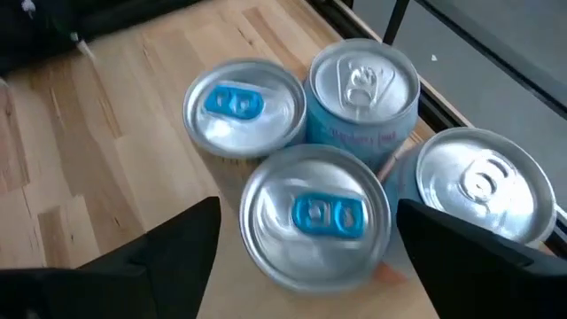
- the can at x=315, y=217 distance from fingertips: 0.011 meters
